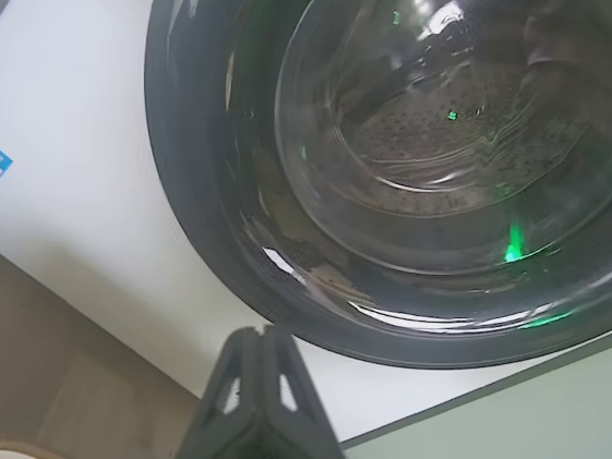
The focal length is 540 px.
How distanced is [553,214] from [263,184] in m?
0.253

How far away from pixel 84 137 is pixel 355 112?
0.239 meters

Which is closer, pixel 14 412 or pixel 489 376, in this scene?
pixel 14 412

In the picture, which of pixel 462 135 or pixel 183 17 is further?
pixel 462 135

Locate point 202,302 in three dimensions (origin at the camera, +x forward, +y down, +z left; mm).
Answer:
(573, 80, 114)

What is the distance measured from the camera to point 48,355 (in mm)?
567

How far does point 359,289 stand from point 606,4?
0.951 feet

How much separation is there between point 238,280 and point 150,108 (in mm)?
173

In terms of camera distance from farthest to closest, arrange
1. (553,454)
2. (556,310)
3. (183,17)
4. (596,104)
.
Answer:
(553,454) → (556,310) → (596,104) → (183,17)

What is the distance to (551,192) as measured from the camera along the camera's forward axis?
0.473 meters

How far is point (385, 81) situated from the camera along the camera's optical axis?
43.7 cm

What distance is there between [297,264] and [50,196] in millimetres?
252

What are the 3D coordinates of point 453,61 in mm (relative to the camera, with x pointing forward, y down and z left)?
(423, -126, -110)

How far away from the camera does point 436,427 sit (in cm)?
69.8

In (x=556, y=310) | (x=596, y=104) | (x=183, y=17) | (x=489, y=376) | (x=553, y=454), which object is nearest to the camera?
(x=183, y=17)

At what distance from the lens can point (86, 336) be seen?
619 millimetres

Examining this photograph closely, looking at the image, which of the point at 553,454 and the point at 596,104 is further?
the point at 553,454

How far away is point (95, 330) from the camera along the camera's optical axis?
63.3cm

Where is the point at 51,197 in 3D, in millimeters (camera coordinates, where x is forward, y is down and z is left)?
(513, -31, 250)

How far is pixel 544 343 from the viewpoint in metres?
0.512

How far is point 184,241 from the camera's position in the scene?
0.526 meters

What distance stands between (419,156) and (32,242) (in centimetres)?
40.3

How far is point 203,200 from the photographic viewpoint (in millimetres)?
456
